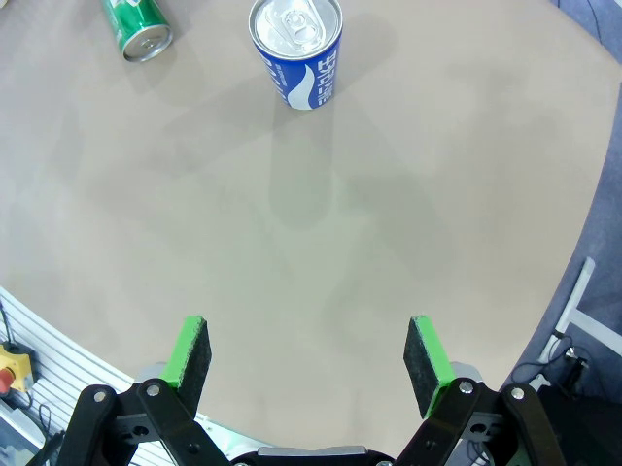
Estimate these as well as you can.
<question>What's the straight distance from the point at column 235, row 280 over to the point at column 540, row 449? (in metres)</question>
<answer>My estimate is 0.304 m.</answer>
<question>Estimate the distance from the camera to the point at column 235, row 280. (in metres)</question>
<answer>Looks like 0.338 m.</answer>
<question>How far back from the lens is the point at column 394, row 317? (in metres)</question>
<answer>About 0.341 m from the camera.</answer>
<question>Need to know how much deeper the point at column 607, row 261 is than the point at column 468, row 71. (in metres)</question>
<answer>0.861 m behind.</answer>
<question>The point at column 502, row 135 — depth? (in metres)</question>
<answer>Looks like 0.309 m.</answer>
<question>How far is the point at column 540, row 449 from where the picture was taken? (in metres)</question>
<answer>Roughly 0.064 m from the viewpoint.</answer>
